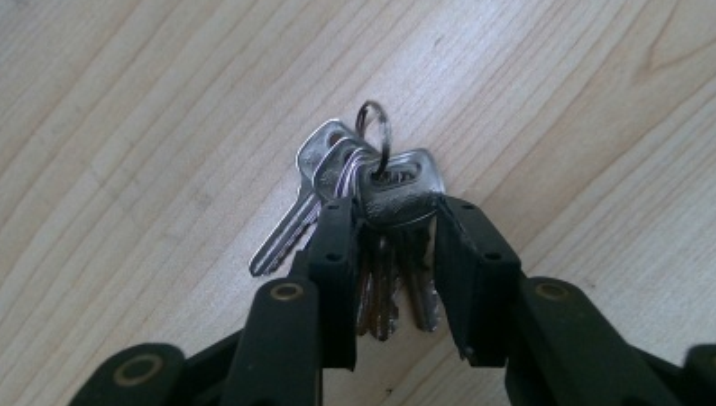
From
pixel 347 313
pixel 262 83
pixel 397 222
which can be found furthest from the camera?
pixel 262 83

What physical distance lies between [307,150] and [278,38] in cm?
3.6

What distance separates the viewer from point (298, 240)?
0.12 meters

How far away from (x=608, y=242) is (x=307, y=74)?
98 mm

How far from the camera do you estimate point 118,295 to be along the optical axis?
0.407 ft

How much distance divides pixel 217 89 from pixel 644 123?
0.12 meters

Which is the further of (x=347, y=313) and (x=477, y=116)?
(x=477, y=116)

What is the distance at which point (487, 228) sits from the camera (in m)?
0.08

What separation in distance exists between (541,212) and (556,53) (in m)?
0.04

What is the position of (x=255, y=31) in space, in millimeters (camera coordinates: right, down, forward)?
(-32, -53, 120)

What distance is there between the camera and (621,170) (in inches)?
4.20

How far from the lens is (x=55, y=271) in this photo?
127mm

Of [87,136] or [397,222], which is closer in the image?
[397,222]

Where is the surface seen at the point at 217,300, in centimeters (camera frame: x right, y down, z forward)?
(-4.3, 3.0, 12.0)

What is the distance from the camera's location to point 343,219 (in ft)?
0.28

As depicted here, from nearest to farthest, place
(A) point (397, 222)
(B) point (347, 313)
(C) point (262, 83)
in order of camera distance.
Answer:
(B) point (347, 313)
(A) point (397, 222)
(C) point (262, 83)

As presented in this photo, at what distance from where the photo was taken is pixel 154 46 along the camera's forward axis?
0.12 metres

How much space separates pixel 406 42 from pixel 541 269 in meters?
0.08

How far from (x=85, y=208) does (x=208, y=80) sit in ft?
0.19

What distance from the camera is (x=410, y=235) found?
0.10 meters

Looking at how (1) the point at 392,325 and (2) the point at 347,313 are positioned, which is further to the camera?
(1) the point at 392,325

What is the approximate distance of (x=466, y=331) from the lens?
0.07 meters

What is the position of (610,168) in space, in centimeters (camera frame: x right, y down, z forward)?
(6.9, -0.9, 10.7)
